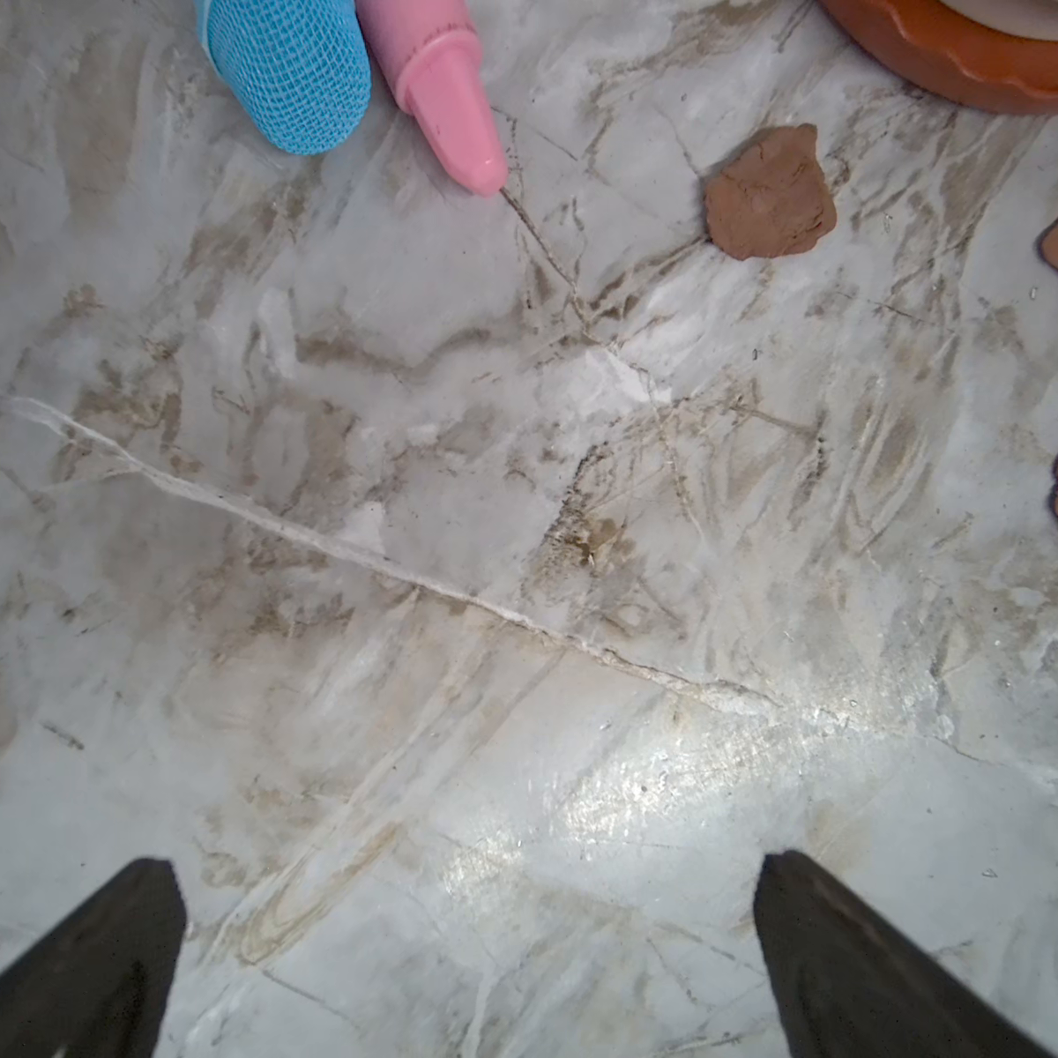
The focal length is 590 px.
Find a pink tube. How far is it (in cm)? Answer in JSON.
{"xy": [420, 46], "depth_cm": 18.2}
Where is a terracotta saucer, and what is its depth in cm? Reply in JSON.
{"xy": [990, 71], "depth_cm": 19.1}
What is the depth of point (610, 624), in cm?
21.6
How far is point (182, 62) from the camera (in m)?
0.210
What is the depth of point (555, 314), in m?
0.214
